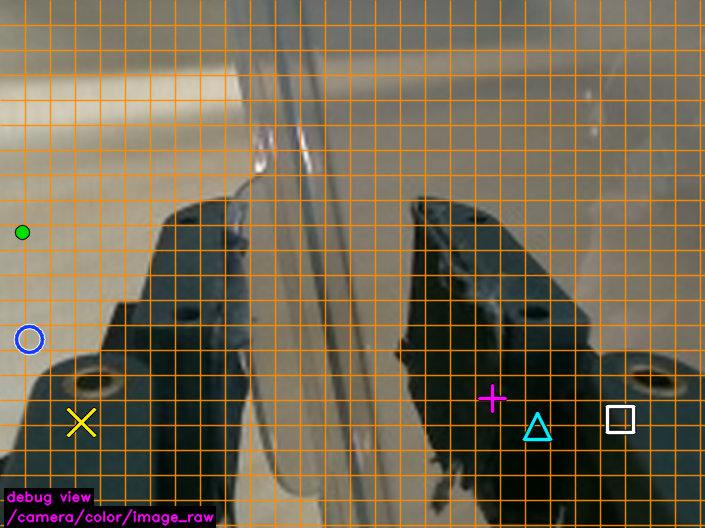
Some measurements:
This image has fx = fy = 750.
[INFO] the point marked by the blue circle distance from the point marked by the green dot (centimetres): 2.4
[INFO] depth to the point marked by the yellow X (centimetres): 6.2
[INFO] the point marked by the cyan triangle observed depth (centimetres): 8.0
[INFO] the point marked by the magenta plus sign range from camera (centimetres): 8.1
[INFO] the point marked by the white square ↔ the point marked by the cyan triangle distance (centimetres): 1.3
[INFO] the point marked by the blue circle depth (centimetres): 14.3
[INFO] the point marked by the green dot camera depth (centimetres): 15.2
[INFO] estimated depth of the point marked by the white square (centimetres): 6.9
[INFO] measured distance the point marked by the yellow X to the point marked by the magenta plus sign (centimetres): 4.2
